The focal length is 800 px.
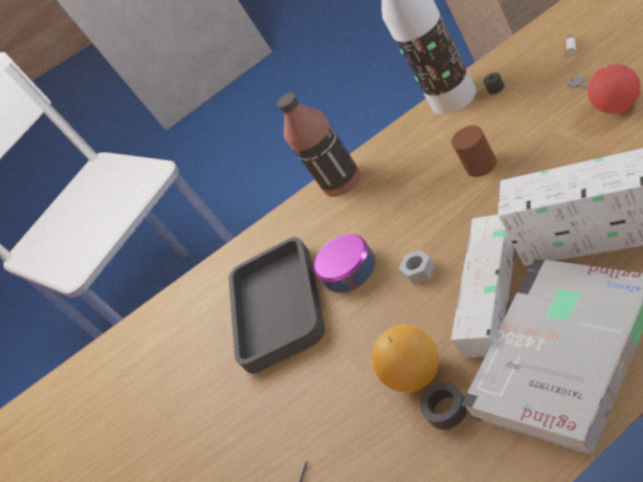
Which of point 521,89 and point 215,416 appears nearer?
point 215,416

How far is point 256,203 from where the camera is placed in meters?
2.609

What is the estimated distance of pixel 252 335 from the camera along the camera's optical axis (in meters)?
1.160

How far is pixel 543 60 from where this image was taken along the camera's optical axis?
124.3 cm

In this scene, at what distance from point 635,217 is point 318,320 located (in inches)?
16.71

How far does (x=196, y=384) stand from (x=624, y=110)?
70.3 centimetres

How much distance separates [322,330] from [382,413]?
0.173m

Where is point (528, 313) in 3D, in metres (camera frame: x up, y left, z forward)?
(-0.082, -0.235, 0.912)

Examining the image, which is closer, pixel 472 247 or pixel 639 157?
pixel 639 157

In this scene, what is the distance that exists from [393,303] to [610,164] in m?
0.328

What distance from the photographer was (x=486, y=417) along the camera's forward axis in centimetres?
87.4

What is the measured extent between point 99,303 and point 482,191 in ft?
3.856

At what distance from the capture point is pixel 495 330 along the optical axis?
92.3cm

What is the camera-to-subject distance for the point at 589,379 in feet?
2.694

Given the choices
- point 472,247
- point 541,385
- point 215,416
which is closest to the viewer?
point 541,385

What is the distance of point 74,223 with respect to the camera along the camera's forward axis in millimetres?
2137

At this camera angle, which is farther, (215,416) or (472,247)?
(215,416)

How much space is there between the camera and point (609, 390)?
2.668 feet

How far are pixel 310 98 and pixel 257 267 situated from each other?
5.622ft

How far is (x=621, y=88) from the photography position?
1046 mm

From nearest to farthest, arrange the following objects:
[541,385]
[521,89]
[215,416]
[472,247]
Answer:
[541,385] < [472,247] < [215,416] < [521,89]

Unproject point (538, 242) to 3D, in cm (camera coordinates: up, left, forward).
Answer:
(-0.2, -25.9, 96.0)

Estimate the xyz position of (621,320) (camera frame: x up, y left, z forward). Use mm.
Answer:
(-84, -316, 847)
